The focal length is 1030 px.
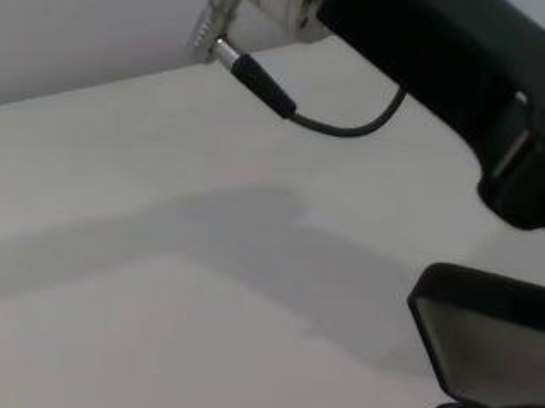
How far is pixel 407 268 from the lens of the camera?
0.583 m

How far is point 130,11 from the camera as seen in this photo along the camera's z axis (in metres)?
0.803

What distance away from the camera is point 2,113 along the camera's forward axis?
0.800 m

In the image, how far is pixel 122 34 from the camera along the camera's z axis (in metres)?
0.809

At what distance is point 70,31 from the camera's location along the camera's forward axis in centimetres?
78.8

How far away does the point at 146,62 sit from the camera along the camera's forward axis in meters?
0.849
